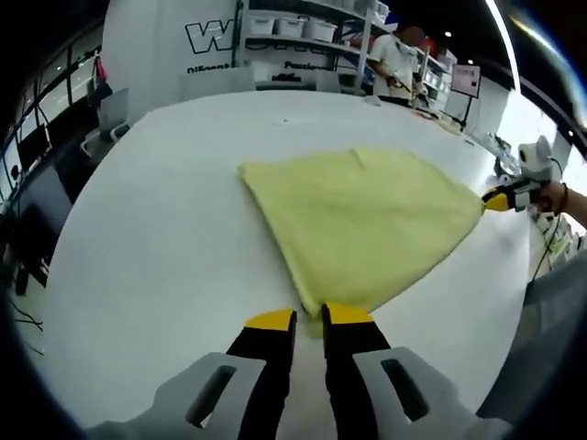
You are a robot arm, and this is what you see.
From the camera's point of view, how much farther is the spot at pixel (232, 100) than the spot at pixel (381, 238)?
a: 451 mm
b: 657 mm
a
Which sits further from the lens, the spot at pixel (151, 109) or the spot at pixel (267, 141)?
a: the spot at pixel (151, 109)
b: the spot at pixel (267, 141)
a
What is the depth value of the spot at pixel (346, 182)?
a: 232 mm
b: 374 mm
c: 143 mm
a
